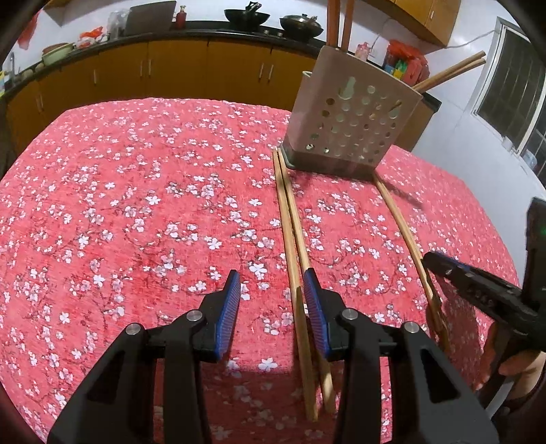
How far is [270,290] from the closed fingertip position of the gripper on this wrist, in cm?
1.4

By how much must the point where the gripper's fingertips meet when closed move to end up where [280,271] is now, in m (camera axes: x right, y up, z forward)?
(0.006, -0.001, 0.020)

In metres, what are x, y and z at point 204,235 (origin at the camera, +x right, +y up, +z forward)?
(-0.051, -0.010, 0.153)

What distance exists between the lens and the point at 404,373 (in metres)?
0.05

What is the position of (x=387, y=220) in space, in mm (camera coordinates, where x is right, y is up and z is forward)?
(135, 2, 222)

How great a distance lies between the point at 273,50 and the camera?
0.94 m

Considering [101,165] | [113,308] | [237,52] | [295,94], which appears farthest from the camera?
[295,94]

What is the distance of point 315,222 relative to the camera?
189 millimetres

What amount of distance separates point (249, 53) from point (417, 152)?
5.594ft

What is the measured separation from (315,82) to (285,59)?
3.927 ft

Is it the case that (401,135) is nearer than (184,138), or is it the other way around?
(184,138)

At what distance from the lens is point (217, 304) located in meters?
0.09

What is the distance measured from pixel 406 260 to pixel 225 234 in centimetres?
18.4

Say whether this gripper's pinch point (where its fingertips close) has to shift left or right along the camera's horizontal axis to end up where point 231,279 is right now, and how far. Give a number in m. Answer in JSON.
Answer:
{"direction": "left", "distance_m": 0.022}

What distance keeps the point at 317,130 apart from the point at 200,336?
0.21m

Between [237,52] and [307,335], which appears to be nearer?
[307,335]

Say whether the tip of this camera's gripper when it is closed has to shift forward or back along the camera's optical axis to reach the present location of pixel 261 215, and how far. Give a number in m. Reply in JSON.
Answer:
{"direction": "forward", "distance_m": 0.049}

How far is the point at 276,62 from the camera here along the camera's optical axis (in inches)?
39.83

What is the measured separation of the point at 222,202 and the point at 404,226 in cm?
20.7

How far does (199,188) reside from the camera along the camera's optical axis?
0.18m

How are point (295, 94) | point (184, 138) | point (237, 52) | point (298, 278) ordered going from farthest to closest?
point (295, 94) > point (237, 52) > point (184, 138) > point (298, 278)

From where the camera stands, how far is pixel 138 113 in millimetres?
251

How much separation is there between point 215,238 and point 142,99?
33.7cm

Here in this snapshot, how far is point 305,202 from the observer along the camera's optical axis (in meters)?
0.20

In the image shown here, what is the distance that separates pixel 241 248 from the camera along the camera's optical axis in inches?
6.07

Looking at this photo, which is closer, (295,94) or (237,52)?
(237,52)

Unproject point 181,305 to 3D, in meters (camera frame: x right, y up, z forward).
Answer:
(-0.057, -0.052, 0.116)
